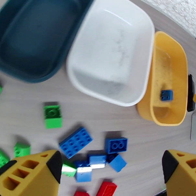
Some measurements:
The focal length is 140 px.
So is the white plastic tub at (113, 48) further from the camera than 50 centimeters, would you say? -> No
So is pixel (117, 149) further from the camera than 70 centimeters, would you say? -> No
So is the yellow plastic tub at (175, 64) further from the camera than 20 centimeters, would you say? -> Yes
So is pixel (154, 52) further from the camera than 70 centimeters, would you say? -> No
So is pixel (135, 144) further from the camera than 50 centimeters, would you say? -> No
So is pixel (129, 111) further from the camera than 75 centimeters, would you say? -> No
